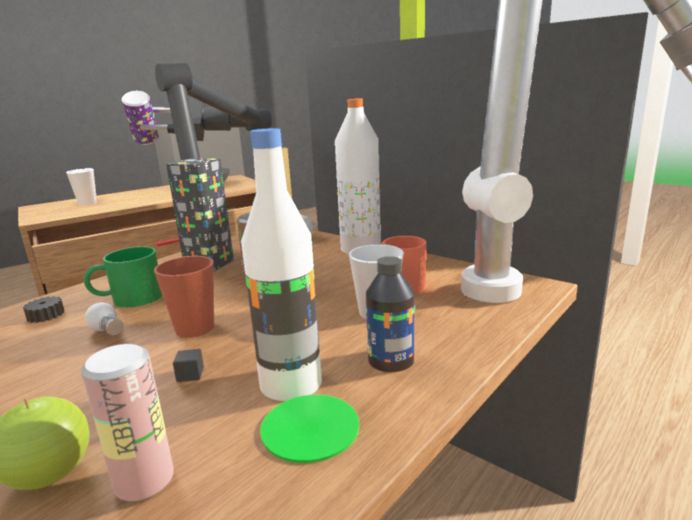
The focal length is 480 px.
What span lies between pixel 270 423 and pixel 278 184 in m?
0.25

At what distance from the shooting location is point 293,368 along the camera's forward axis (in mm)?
547

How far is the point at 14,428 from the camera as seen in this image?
1.391 ft

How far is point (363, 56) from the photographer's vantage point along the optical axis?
1175 millimetres

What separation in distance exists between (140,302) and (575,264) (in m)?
0.84

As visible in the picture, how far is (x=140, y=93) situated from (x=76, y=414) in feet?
3.23

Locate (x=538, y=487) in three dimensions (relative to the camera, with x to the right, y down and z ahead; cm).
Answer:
(47.6, 56.5, 120.3)

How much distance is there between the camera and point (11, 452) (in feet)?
1.36

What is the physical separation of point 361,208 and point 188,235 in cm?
34.9

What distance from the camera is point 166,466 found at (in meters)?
0.44

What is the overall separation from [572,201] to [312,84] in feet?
2.40

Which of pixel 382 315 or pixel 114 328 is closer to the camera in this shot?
pixel 382 315

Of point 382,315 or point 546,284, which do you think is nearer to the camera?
point 382,315

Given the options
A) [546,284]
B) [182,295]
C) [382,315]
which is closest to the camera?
[382,315]

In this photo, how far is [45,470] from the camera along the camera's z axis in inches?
16.78

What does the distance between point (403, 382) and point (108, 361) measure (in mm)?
329

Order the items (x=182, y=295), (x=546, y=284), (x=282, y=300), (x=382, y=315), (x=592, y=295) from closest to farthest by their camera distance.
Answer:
1. (x=282, y=300)
2. (x=382, y=315)
3. (x=182, y=295)
4. (x=546, y=284)
5. (x=592, y=295)

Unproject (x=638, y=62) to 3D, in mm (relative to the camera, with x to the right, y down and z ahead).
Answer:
(496, -335, 825)

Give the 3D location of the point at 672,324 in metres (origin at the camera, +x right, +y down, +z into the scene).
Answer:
(1.296, 0.258, 1.929)

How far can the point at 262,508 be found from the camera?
16.53 inches

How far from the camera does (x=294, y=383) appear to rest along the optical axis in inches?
21.83

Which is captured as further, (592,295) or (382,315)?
(592,295)

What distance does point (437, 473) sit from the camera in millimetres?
1263
